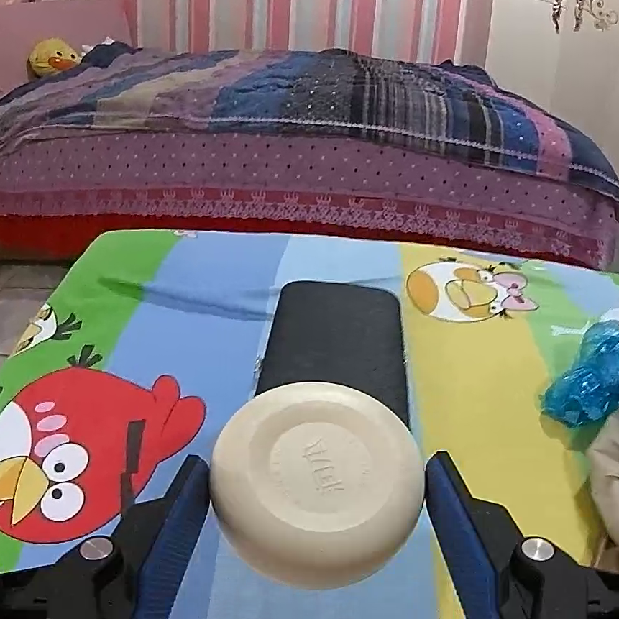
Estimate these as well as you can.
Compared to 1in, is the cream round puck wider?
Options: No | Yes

Yes

